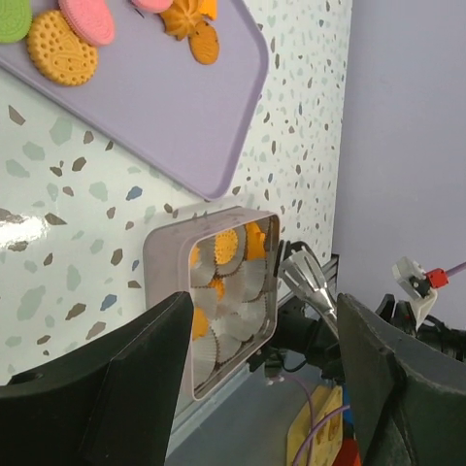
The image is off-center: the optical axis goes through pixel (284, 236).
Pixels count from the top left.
Give me the position of the orange cookie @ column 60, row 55, taking the gripper's closed fingertip point as the reference, in centimeters along the camera axes (x right, y up, z backward).
(-14.5, 14.8, -10.9)
